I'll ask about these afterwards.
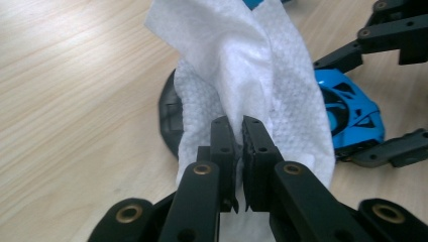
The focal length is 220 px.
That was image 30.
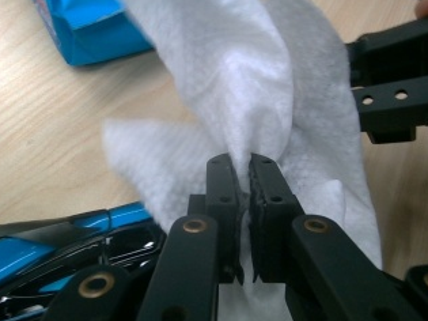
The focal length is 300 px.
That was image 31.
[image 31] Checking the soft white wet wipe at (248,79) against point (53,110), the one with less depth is the soft white wet wipe at (248,79).
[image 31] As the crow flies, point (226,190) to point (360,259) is 36 mm.
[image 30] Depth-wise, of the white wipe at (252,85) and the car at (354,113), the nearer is the white wipe.
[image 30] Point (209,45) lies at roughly 104 mm from the camera.
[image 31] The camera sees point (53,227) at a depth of 99 mm.
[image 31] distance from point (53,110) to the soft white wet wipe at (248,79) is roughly 116 mm
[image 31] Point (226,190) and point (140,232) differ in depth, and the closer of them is point (226,190).
